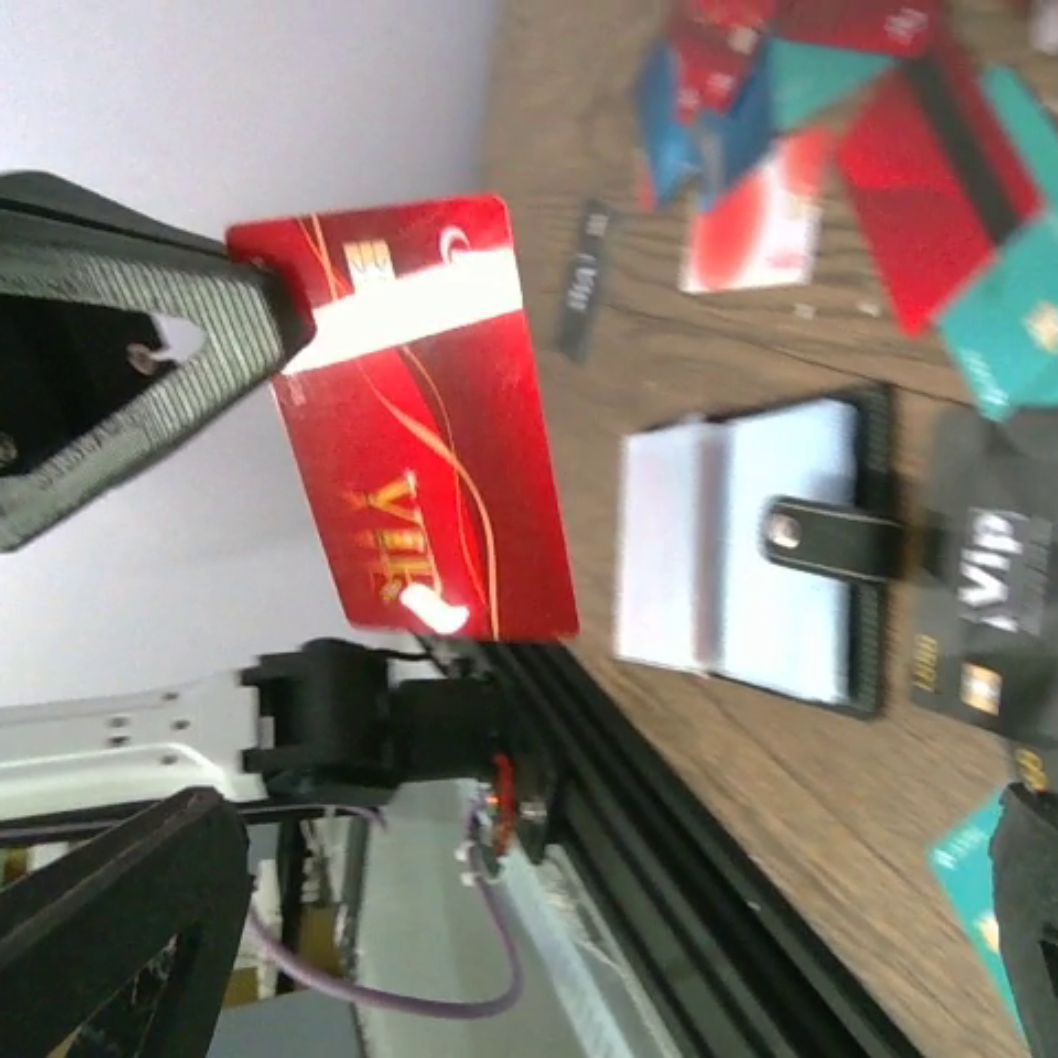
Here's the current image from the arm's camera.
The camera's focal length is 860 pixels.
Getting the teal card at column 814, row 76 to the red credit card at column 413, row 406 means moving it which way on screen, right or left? Left
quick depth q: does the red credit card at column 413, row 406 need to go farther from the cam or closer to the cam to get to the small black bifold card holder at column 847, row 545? Farther
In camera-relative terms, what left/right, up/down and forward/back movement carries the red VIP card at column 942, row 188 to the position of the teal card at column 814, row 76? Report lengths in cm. Left: 2.4 cm, up: 6.2 cm and forward: 5.5 cm
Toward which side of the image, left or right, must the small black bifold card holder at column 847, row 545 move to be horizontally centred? Left
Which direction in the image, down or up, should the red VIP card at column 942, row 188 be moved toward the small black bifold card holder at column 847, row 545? Down
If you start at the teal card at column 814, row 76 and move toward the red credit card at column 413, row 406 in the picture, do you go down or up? Down
